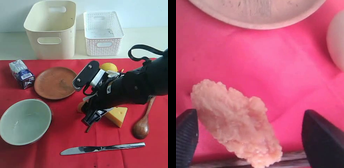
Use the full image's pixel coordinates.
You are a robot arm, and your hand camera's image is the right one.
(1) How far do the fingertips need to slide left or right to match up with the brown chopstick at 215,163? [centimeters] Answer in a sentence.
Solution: Laterally, the brown chopstick at 215,163 lies away from the gripper tips by 2.5 cm to the left.
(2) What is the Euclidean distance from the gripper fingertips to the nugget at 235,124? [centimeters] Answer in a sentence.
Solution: The gap between the jaw tips and the nugget at 235,124 is about 1.5 cm.
